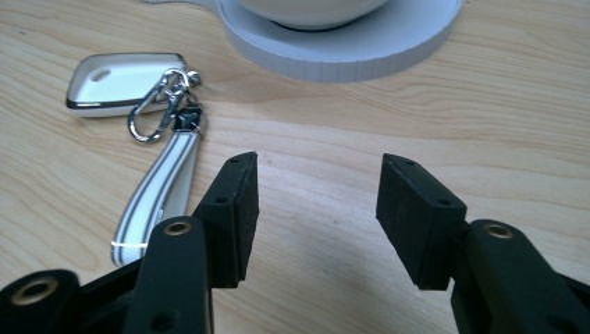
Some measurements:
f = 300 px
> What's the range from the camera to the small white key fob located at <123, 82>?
176 millimeters
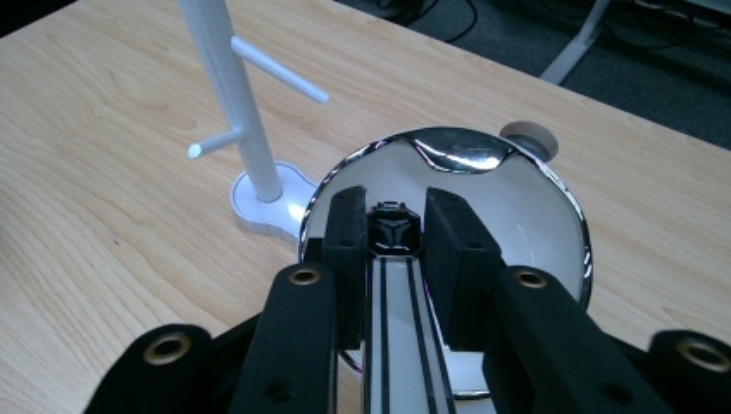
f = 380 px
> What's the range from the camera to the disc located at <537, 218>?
185 millimeters
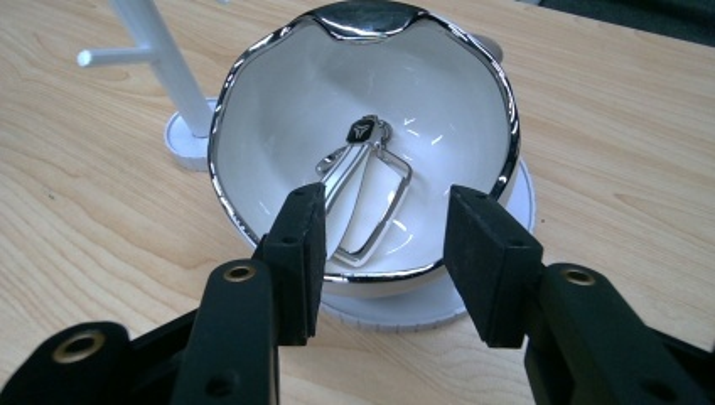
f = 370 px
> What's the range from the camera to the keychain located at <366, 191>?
198 millimeters
